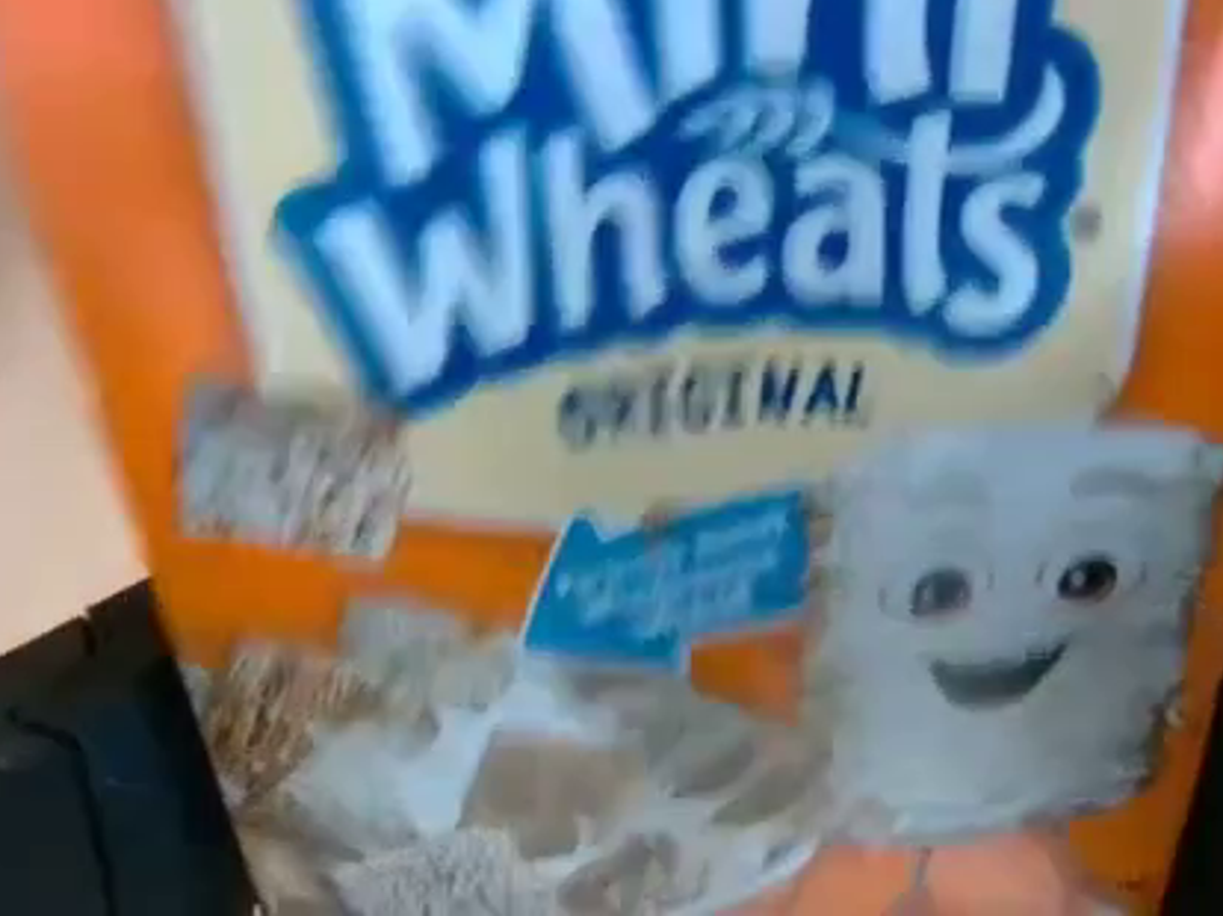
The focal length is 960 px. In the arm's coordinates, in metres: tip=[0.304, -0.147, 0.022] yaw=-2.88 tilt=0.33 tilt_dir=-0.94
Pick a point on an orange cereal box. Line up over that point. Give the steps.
Orange cereal box: pixel (686, 217)
Spot straight below the gripper: (683, 537)
Error right in the picture ≈ 0.002 m
Error up in the picture ≈ 0.030 m
Picture right, in the arm's axes = (cos(yaw), sin(yaw)) = (cos(-2.88), sin(-2.88)) = (-0.966, -0.259)
Picture up, in the arm's axes = (-sin(yaw), cos(yaw)) = (0.259, -0.966)
Move = error right × picture right + error up × picture up = 0.002 × (-0.966, -0.259) + 0.030 × (0.259, -0.966) = (0.006, -0.029) m
Goal = tip + move = (0.304, -0.147) + (0.006, -0.029) = (0.310, -0.176) m
Length of the move = √(0.006² + (-0.029)²) = 0.030 m
Lined up already (within 0.02 m)? 0.030 ≥ 0.02, so no
